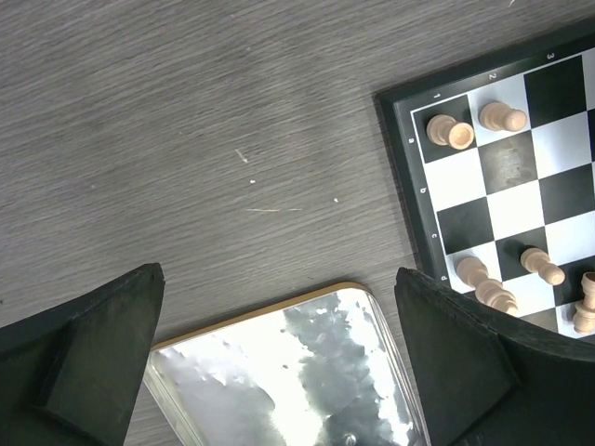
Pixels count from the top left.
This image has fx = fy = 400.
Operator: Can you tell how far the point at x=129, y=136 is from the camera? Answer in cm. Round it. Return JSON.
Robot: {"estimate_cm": 25}
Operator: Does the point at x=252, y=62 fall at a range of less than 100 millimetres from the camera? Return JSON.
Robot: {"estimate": false}
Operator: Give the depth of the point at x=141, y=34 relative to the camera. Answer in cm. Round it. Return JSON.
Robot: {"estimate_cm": 23}
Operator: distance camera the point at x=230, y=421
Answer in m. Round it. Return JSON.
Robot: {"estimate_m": 0.33}
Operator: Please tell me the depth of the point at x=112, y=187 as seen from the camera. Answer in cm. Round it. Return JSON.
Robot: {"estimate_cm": 26}
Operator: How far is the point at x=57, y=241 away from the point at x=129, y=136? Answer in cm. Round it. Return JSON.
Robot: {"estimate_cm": 9}
